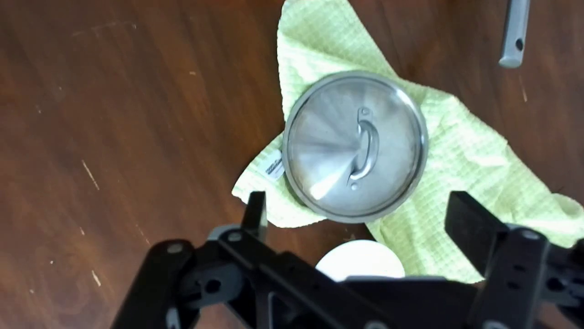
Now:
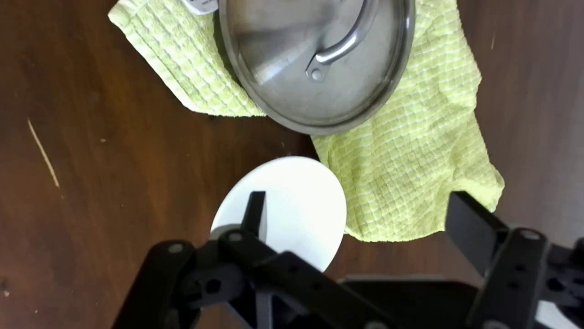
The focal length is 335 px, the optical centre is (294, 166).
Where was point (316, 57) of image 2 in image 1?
[351, 177]
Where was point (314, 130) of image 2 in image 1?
[364, 218]
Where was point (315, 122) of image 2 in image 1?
[364, 212]
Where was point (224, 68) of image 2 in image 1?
[294, 201]
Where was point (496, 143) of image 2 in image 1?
[566, 174]
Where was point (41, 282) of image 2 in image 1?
out of view
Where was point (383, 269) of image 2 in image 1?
hidden
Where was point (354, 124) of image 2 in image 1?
[397, 205]
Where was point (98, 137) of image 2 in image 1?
hidden
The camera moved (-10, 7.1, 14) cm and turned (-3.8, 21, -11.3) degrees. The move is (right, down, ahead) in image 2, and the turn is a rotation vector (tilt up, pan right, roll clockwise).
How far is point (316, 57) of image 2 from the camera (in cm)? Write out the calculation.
In image 1: (351, 177)
Lens distortion: small
With the camera's turn undone = (351, 177) rotated by (3.8, -21, 11.3) degrees = (226, 153)
Parallax in y = 153 − 57 = 96 px
Pixels from centre = 153 − 166 = -13 px
Depth = (focal length × move down − pixels from centre × move ahead) ÷ parallax = (335 × 7.1 − (-13) × 14) ÷ 96 = (2378.5 − (-182)) ÷ 96 = 2560.5 ÷ 96 = 26.7 cm
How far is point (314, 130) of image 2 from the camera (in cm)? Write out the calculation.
In image 1: (364, 218)
Lens distortion: small
With the camera's turn undone = (364, 218) rotated by (3.8, -21, 11.3) degrees = (231, 196)
Parallax in x = 231 − 314 = -83 px
Pixels from centre = 231 − 294 = -63 px
Depth = (focal length × move right − pixels from centre × move ahead) ÷ parallax = (335 × (-10) − (-63) × 14) ÷ (-83) = (-3350 − (-882)) ÷ (-83) = -2468 ÷ (-83) = 29.7 cm
